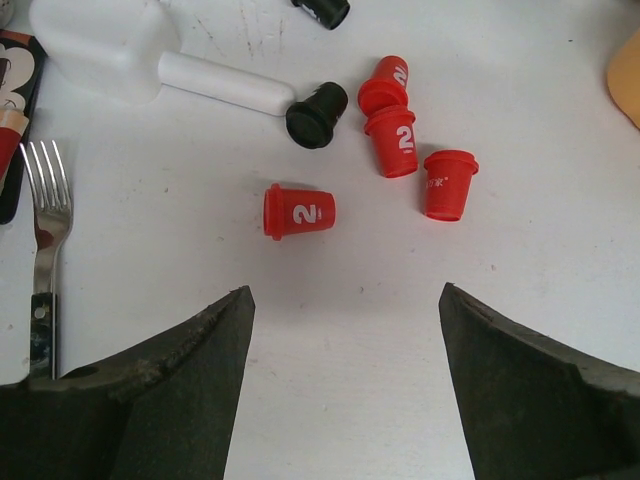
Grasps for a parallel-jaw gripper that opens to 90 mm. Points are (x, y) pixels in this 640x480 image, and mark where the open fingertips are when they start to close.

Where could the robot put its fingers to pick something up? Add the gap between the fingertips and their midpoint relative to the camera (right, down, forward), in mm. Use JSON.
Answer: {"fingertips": [[295, 99], [350, 145]], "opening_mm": 54, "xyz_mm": [1, -87, 284]}

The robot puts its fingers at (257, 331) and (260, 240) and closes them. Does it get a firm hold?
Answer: No

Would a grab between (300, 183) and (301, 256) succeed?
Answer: Yes

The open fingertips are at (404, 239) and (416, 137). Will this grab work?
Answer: No

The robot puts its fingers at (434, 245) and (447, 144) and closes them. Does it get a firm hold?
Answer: Yes

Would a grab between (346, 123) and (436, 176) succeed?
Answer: No

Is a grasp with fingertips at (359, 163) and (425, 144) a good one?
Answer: Yes

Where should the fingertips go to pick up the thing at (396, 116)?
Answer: [[344, 162], [437, 141]]

